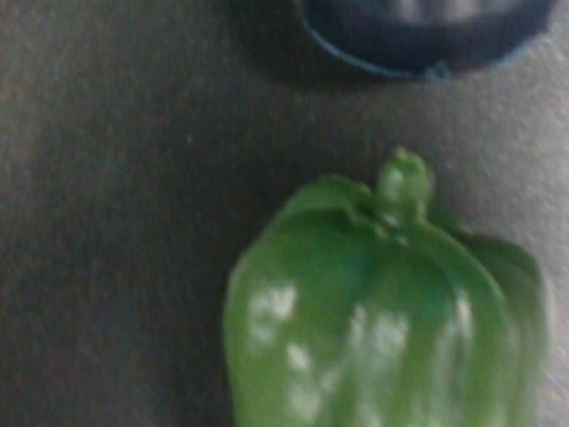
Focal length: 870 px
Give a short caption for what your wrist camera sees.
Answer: Green pepper near a dark blue object
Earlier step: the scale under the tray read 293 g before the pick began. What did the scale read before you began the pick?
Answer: 293 g
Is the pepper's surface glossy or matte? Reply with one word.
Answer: Glossy
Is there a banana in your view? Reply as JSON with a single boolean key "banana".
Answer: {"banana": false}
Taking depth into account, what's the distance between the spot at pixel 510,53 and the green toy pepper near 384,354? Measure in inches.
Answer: 1.9
